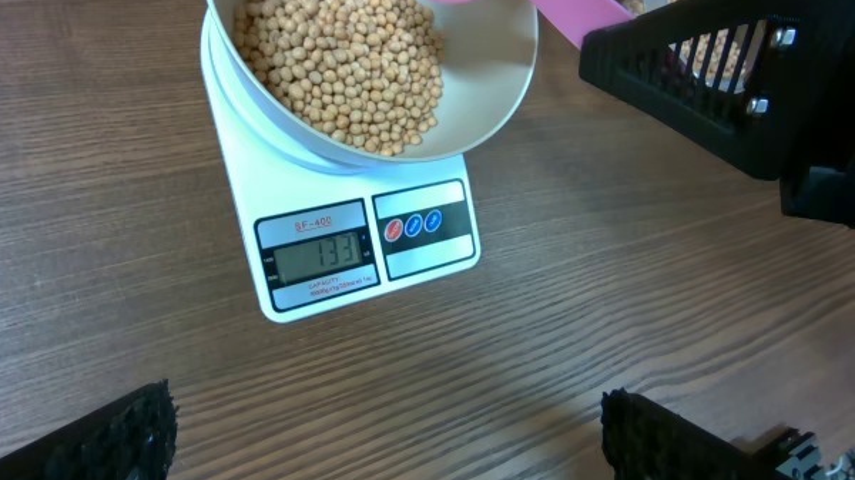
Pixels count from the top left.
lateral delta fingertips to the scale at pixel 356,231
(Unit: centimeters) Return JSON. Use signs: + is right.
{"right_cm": -2.7}
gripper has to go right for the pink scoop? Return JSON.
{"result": true}
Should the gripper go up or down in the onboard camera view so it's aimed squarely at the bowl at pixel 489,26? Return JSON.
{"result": "up"}
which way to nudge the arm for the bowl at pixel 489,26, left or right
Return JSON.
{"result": "right"}
